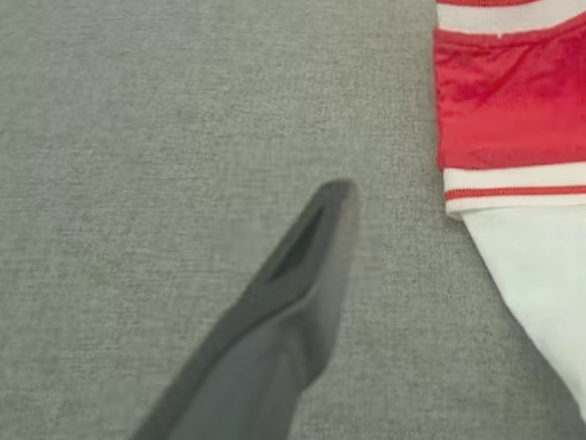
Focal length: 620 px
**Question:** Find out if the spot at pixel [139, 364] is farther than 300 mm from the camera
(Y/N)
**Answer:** N

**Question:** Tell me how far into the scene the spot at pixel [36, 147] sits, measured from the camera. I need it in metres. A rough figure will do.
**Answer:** ~0.25 m

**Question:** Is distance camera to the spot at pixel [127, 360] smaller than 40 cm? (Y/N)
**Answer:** Y

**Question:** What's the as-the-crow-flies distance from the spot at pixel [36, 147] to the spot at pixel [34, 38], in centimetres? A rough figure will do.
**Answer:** ~8 cm

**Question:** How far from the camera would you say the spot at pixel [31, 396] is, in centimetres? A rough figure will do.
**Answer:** ~19 cm

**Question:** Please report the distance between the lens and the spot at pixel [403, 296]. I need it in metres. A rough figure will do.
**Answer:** ~0.19 m

